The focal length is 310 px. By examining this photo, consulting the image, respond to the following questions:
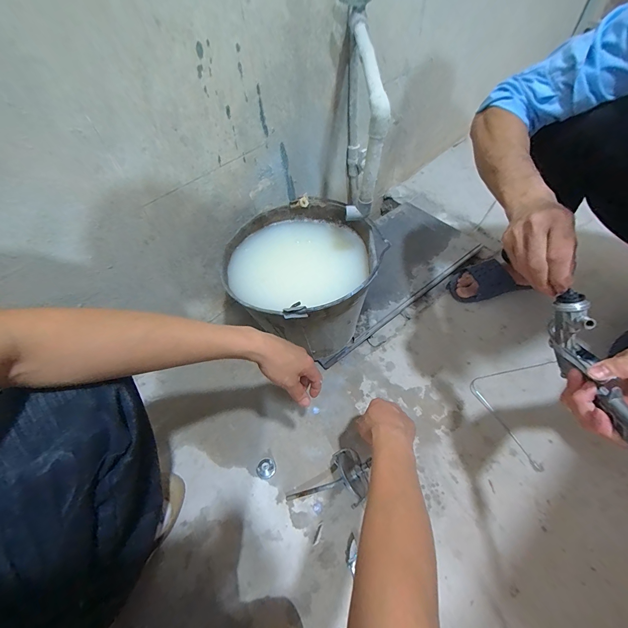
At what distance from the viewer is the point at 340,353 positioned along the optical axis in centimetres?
76.3

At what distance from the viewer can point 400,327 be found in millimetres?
814

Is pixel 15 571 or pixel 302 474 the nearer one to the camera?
pixel 15 571

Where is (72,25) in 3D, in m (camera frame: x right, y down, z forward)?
(-0.304, -0.362, 0.387)

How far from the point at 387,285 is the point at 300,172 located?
14.77 inches

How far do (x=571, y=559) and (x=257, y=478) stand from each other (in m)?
0.565

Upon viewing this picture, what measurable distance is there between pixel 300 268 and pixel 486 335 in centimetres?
51.1

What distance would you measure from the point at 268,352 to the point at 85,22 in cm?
48.8

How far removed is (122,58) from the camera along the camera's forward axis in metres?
0.437

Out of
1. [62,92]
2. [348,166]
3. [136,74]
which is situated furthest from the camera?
[348,166]

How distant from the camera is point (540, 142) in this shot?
1.822 feet

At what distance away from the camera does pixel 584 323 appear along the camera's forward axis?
0.342 metres

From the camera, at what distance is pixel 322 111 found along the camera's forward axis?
0.732 metres

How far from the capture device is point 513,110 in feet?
1.640

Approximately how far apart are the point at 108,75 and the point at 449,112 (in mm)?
1135

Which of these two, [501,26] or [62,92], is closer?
[62,92]

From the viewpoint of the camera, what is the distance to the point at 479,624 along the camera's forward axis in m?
0.481

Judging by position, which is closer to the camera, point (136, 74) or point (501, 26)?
point (136, 74)

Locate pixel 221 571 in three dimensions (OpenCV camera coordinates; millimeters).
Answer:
(-162, 452, 541)

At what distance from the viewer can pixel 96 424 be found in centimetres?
33.1

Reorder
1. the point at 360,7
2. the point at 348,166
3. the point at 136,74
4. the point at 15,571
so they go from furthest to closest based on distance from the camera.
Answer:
the point at 348,166 > the point at 360,7 > the point at 136,74 > the point at 15,571

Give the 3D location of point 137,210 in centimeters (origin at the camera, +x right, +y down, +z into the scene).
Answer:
(-32.2, -18.9, 56.2)

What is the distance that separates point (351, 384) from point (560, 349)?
0.425 metres
